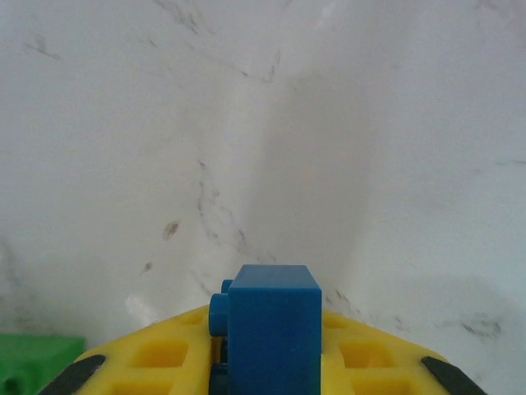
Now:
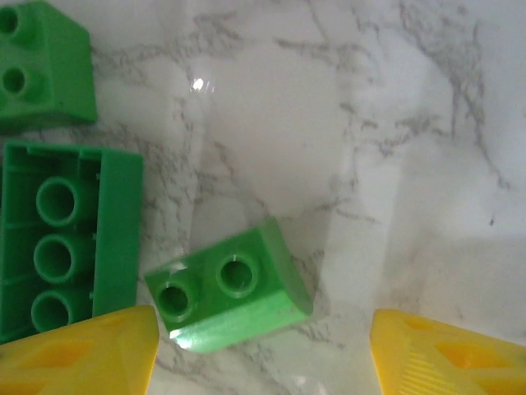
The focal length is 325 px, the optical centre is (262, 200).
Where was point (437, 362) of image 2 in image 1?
on the gripper
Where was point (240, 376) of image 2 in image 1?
out of view
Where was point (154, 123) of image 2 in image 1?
out of view
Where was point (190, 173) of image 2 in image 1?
out of view
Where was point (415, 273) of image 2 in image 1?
out of view
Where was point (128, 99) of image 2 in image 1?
out of view
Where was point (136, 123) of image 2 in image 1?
out of view
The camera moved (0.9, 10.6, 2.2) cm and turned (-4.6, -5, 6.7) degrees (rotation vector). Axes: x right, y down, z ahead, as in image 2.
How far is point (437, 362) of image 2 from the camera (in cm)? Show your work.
In image 1: it moves with the camera, so can't triangulate
Estimated depth: about 6.2 cm
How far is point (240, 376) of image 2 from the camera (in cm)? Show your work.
In image 1: out of view, so can't triangulate
Estimated depth: about 10.5 cm
